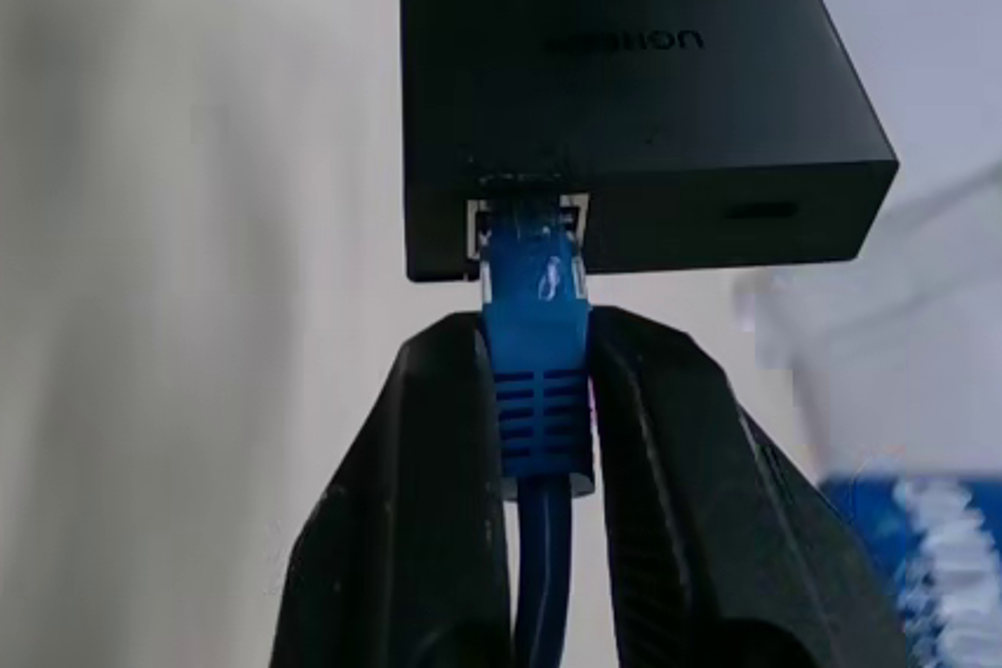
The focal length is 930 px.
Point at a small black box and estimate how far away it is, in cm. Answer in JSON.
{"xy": [666, 81], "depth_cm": 11.5}
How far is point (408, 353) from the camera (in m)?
0.087
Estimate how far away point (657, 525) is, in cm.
6.7
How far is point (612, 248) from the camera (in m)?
0.115
